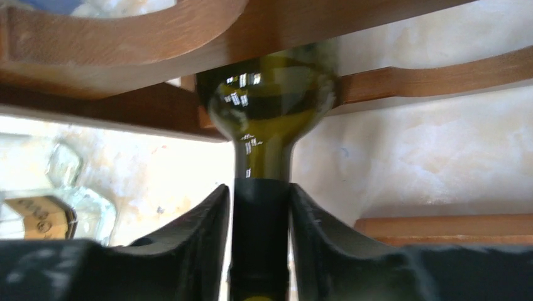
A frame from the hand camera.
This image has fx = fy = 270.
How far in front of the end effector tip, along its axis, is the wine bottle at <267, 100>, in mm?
13mm.
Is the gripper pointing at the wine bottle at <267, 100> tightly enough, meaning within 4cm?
No.
